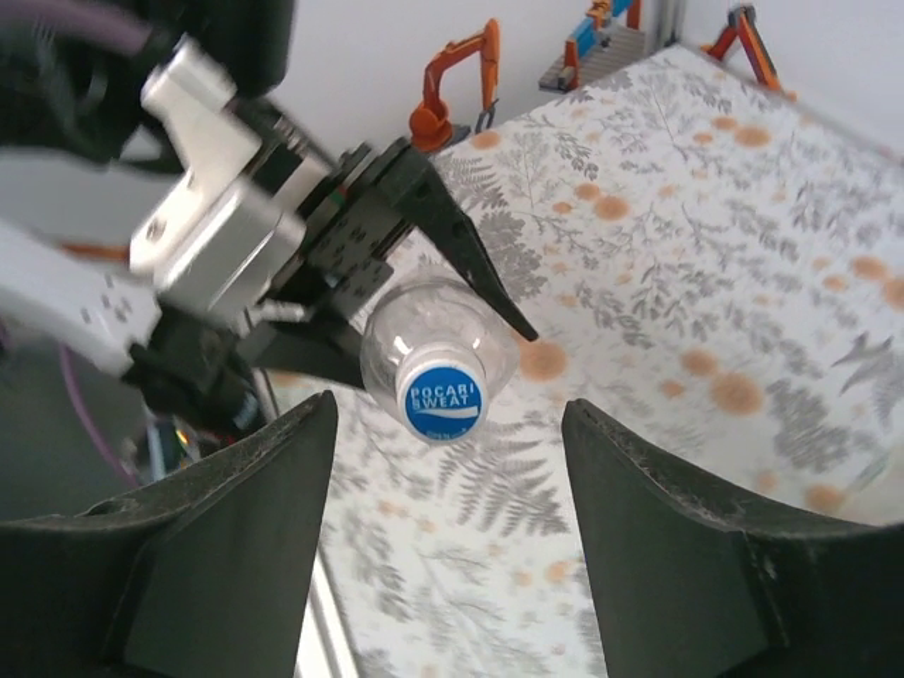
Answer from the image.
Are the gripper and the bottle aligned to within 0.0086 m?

no

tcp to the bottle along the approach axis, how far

0.036 m

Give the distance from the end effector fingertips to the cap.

0.027 m

